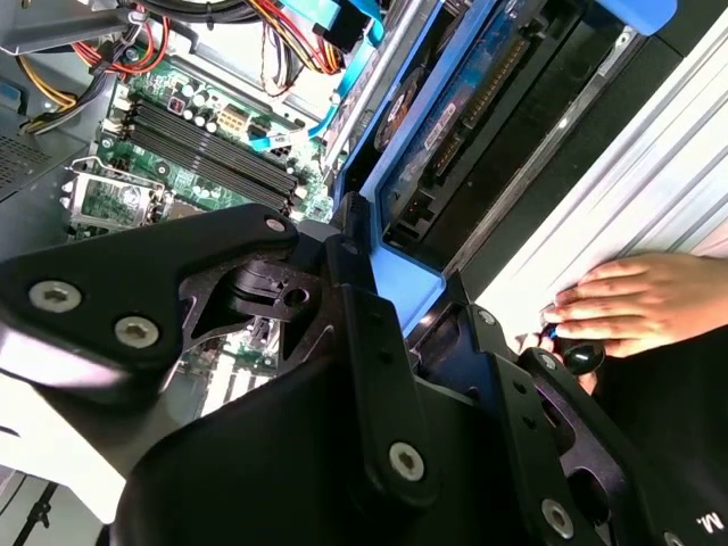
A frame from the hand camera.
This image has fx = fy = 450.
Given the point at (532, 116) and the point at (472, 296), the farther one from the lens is the point at (472, 296).
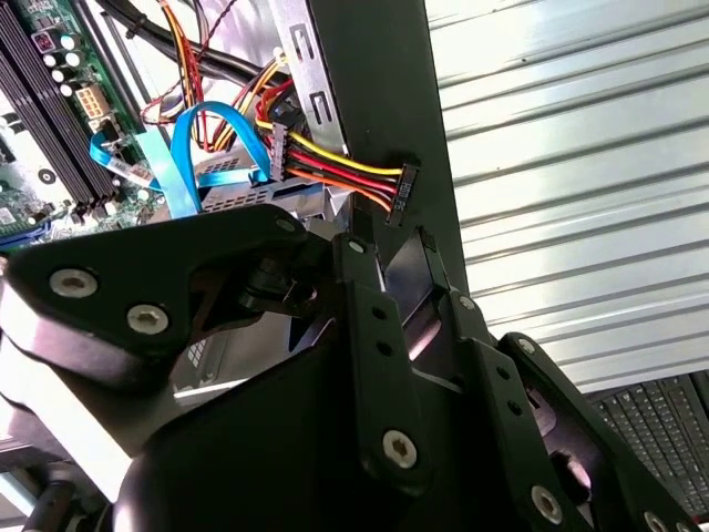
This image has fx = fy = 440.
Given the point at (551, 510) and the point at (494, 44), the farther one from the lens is the point at (494, 44).
